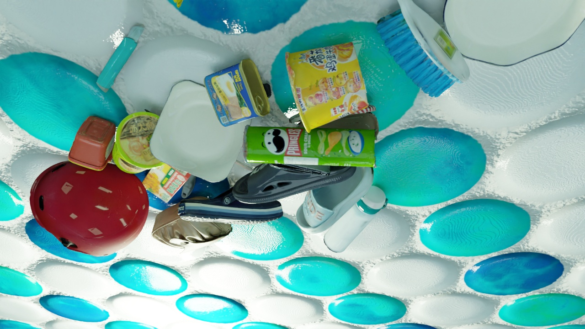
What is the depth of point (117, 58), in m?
0.743
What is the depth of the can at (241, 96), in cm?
74.2
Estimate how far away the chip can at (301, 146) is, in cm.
75.7
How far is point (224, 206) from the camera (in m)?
0.940
